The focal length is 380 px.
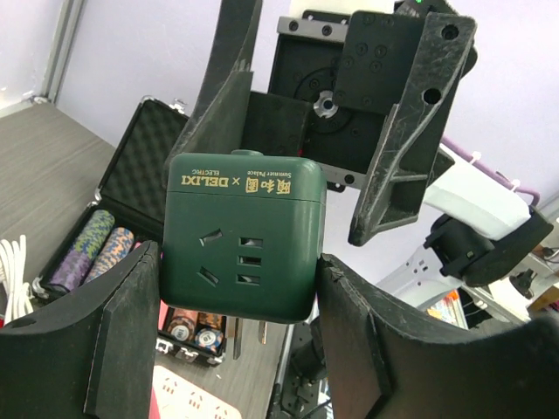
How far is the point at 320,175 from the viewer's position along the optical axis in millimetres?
133

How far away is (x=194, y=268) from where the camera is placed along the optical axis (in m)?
0.129

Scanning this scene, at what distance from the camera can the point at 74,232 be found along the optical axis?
0.586 metres

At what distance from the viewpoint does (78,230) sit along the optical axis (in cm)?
59.0

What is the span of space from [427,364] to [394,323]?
0.017 meters

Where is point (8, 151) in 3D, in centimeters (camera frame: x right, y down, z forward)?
(-50.4, -10.8, 66.1)

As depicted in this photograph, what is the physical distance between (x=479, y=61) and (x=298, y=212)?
707 millimetres

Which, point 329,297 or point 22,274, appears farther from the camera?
point 22,274

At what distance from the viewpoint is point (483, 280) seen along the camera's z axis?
50.9 centimetres

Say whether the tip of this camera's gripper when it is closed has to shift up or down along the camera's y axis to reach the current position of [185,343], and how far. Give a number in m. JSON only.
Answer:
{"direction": "down", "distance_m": 0.184}

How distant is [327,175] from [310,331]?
54.4cm

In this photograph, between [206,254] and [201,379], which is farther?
[201,379]

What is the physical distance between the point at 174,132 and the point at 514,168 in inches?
25.89

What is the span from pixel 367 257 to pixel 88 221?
2.106 feet

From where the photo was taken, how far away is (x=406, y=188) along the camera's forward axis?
20.1 cm

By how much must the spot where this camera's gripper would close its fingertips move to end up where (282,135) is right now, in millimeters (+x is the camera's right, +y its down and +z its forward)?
(16, -63, 77)

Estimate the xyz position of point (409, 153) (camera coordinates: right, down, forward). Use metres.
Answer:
(0.064, -0.028, 0.192)

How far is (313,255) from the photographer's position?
129mm

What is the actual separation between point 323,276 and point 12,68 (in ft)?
2.766

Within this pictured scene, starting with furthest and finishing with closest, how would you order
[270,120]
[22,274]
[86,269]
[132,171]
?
[132,171] → [86,269] → [22,274] → [270,120]

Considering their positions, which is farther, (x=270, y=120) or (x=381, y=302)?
(x=270, y=120)

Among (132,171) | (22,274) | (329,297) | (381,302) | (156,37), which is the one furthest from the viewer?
(156,37)

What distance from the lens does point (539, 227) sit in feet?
1.484

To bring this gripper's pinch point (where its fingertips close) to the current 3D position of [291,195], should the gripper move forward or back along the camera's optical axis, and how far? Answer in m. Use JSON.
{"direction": "back", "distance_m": 0.022}

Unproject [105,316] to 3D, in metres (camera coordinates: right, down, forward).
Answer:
(-0.037, 0.023, 0.077)

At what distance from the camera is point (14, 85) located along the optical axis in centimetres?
73.4

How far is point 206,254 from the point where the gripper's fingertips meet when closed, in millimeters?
22
